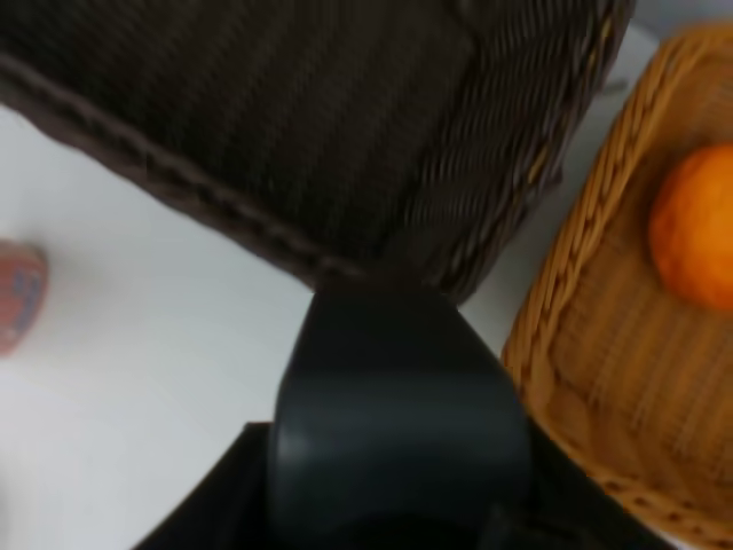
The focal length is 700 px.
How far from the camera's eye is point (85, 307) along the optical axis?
316 millimetres

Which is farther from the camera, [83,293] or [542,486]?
[83,293]

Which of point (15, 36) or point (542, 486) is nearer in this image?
point (542, 486)

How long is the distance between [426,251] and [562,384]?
11.0 centimetres

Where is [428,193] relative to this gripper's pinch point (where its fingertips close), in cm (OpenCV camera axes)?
(2.5, -6.9, 20.3)

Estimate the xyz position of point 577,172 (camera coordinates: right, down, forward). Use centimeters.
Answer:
(10.4, -5.3, 35.1)

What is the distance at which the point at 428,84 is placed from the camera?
13.60 inches

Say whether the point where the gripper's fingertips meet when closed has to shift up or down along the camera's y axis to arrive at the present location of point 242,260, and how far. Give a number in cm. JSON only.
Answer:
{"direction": "up", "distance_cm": 3.8}

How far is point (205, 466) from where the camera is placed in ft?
1.063

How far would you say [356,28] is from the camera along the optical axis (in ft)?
1.117

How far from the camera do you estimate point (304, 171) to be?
1.083ft

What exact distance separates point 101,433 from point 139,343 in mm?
43

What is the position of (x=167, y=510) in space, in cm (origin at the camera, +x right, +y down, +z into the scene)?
(-9.2, 10.6, 32.0)

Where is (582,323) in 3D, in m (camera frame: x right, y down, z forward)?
(0.106, 0.023, 0.349)

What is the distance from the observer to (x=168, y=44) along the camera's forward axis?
32.3cm

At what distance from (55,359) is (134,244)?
61mm

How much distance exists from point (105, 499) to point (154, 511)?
2.2 centimetres

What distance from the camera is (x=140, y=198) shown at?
0.322 meters

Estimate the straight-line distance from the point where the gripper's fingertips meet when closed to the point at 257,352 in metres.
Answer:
0.217

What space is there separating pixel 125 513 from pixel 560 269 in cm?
22.0

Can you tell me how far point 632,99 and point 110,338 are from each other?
0.249m

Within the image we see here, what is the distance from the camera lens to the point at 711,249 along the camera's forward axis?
0.971 ft

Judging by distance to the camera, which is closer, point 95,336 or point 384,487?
point 384,487

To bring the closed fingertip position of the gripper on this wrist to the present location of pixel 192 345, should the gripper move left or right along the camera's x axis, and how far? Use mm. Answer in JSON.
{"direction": "left", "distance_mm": 84}

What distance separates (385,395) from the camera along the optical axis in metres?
0.093
